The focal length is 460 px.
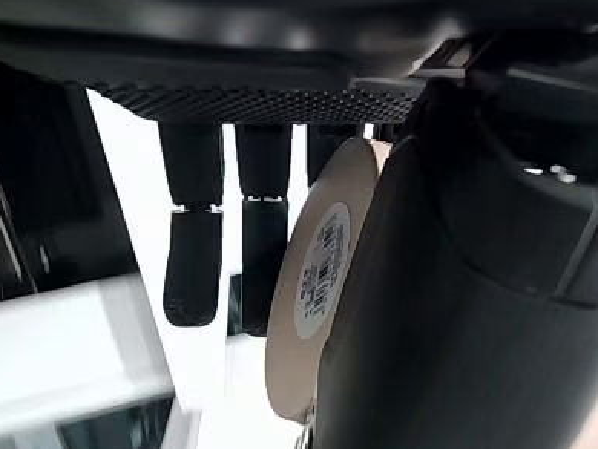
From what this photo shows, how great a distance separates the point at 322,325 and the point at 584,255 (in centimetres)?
7.1

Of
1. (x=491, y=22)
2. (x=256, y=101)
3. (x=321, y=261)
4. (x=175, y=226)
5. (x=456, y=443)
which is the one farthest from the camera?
(x=175, y=226)

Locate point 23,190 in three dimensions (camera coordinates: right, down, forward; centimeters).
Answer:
(-24.0, -3.0, 41.0)

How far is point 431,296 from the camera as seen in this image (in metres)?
0.067

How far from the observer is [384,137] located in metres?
0.125

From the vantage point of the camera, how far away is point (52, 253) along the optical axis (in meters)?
0.426

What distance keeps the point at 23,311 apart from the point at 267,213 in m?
0.378

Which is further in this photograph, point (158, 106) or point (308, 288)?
point (308, 288)

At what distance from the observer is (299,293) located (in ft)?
0.440

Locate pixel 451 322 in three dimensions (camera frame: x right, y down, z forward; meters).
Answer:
(0.022, 0.014, 0.066)

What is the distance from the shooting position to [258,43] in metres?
0.053

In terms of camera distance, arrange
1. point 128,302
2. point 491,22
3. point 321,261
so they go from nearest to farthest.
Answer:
point 491,22 → point 321,261 → point 128,302

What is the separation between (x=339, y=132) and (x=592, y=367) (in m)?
0.092

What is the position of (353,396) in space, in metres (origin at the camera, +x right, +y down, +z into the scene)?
(0.009, 0.030, 0.081)

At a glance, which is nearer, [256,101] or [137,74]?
[137,74]

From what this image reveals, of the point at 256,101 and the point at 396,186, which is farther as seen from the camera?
the point at 256,101

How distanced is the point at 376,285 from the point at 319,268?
4.7 centimetres

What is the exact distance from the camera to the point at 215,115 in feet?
0.342

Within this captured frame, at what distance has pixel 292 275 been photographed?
141mm

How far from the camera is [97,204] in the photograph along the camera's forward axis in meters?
0.414

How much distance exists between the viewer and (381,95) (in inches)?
3.70

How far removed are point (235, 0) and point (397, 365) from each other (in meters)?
0.056
